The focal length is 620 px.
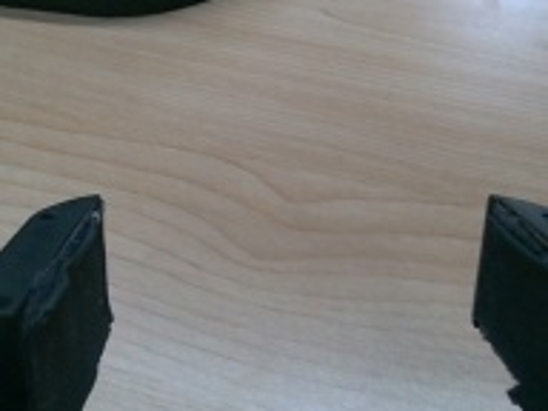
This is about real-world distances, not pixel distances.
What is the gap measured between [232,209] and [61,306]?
0.14m

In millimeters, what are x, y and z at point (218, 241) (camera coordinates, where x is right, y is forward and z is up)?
(-19, 203, -12)

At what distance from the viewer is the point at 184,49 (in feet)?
0.88

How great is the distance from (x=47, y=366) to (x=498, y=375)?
13.5 cm

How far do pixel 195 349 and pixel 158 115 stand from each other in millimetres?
103

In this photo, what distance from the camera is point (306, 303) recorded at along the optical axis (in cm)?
18.8

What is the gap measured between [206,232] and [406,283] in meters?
0.07

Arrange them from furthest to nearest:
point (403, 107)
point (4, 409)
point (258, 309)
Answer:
point (403, 107) → point (258, 309) → point (4, 409)

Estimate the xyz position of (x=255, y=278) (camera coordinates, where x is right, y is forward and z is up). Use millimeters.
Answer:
(-6, 194, -23)

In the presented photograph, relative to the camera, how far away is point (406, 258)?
0.644 ft

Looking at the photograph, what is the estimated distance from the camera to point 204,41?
27.1 centimetres

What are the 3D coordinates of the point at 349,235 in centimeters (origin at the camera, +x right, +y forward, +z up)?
(2.4, 20.3, -1.0)

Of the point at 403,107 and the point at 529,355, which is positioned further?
the point at 403,107

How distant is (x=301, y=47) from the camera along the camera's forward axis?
265 mm

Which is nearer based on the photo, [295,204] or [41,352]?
[41,352]

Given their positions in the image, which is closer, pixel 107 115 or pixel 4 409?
pixel 4 409

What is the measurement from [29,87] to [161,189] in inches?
3.46

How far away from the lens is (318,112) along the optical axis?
239 mm

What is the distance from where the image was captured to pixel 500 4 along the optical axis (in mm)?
276

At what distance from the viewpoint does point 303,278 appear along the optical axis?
0.634 feet

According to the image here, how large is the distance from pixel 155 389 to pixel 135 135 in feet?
0.34

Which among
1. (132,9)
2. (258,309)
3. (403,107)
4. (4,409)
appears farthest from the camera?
(132,9)

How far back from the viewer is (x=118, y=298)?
0.19 m
